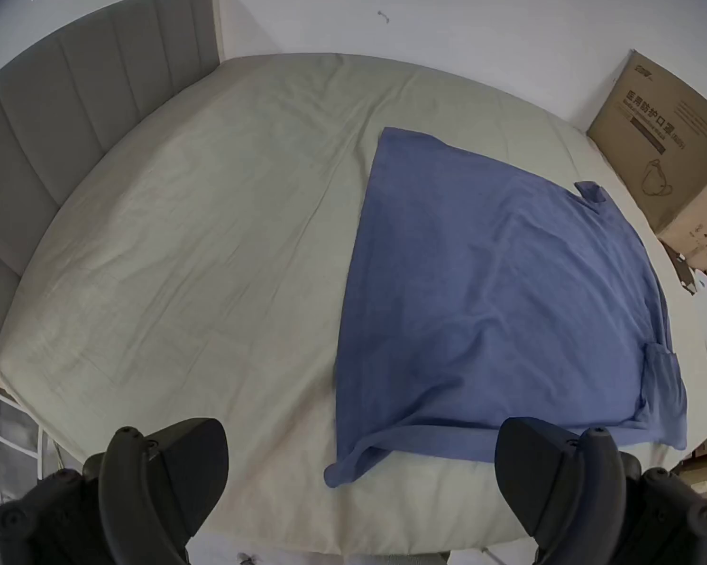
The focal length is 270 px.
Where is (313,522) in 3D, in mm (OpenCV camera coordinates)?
(-34, 189, 156)

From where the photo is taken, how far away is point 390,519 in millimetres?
160

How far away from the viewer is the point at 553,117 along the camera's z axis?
72.3 cm

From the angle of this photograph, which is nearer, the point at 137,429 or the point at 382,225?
the point at 137,429

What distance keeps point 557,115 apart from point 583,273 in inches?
37.54

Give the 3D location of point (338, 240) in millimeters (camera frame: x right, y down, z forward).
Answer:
(-17, -46, 292)

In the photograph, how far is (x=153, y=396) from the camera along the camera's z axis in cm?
19.2

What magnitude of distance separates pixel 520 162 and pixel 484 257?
0.312m

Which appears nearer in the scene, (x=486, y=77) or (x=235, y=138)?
(x=235, y=138)

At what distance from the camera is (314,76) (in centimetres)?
57.4

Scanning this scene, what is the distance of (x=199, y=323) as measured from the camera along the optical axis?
0.764 feet

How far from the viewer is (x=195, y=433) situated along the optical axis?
67mm

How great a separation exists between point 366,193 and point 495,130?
1.401 feet

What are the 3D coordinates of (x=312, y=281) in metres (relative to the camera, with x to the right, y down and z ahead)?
(-0.041, -0.001, 0.264)

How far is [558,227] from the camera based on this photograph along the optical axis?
35.3 centimetres

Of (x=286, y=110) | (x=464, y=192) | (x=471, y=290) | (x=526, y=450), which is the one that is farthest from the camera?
(x=286, y=110)

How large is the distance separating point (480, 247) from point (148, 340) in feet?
1.263

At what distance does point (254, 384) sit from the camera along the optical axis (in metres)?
0.210

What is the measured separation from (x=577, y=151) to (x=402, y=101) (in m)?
0.579

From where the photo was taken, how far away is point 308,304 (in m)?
0.252

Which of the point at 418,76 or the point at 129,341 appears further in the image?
the point at 418,76

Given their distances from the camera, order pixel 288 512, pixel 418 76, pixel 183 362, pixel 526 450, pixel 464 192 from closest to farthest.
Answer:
pixel 526 450
pixel 288 512
pixel 183 362
pixel 464 192
pixel 418 76

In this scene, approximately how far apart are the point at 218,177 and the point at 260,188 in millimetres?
76
